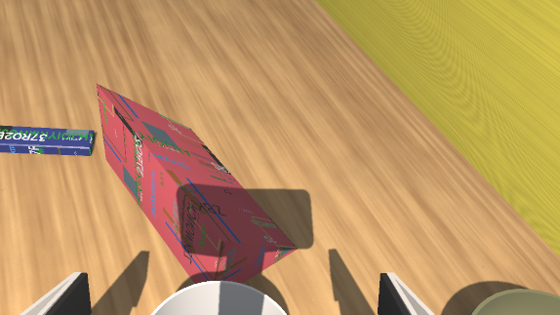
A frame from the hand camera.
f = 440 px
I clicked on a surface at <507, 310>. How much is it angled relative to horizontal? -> 78 deg
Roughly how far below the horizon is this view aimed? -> 44 deg
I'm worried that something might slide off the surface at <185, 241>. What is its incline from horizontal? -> 90 deg
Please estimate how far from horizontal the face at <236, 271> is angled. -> 90 deg
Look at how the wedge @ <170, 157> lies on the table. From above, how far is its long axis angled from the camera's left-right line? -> 50 deg
